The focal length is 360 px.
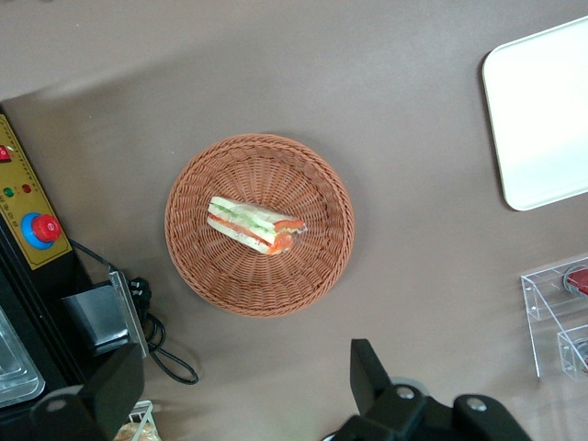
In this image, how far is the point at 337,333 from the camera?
66.1 centimetres

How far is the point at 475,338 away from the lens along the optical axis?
26.23 inches

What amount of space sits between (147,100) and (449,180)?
0.504m

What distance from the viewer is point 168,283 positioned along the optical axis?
63.1 centimetres

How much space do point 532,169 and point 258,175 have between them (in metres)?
0.450

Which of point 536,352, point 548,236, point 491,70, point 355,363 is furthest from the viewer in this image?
point 536,352

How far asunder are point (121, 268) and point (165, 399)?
0.277 metres

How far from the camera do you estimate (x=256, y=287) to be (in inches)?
24.18

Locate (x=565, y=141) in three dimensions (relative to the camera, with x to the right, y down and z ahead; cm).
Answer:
(43.5, -13.5, 57.3)

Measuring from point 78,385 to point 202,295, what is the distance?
0.213 m

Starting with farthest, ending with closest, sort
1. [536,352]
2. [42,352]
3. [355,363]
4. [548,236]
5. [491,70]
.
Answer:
[536,352], [548,236], [491,70], [42,352], [355,363]

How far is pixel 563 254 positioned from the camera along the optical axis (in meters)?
0.626

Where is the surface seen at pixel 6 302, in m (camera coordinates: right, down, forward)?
(-0.373, 0.100, 0.456)

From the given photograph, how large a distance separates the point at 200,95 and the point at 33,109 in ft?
0.867

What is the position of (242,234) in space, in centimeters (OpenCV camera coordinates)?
(-7.8, 1.4, 50.9)

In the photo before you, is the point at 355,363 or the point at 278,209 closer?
the point at 355,363

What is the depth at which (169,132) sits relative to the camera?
56.7 cm

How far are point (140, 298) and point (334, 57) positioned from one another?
1.651 feet

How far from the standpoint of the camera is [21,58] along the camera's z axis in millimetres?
537

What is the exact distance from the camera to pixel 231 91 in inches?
21.74

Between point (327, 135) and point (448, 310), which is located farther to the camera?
point (448, 310)

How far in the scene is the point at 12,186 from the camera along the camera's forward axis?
512 mm

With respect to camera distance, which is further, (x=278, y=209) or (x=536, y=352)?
(x=536, y=352)
